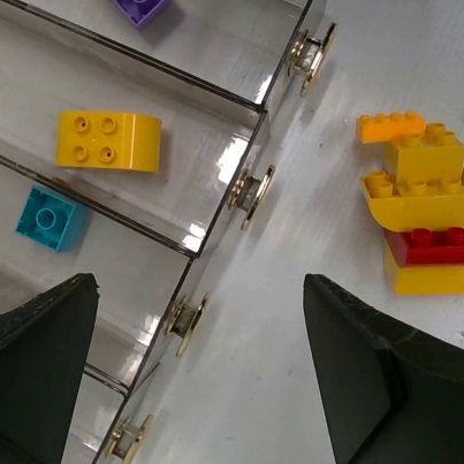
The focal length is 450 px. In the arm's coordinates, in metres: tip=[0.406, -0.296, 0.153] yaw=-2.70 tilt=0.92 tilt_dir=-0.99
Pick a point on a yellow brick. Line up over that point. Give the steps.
Yellow brick: at (114, 141)
Going straight down, the gripper lands at: (244, 264)
Gap right in the picture ≈ -0.066 m
Gap up in the picture ≈ 0.071 m
Picture right, in the arm's axes = (cos(yaw), sin(yaw)) = (cos(-2.70), sin(-2.70)) = (-0.904, -0.427)
Picture up, in the arm's axes = (-sin(yaw), cos(yaw)) = (0.427, -0.904)
Move = gap right × picture right + gap up × picture up = -0.066 × (-0.904, -0.427) + 0.071 × (0.427, -0.904) = (0.090, -0.036) m
New position = tip + move = (0.406, -0.296) + (0.090, -0.036) = (0.496, -0.332) m
Length of the move = √(0.090² + (-0.036)²) = 0.097 m
Lined up before moving (within 0.02 m)? 0.097 ≥ 0.02, so no
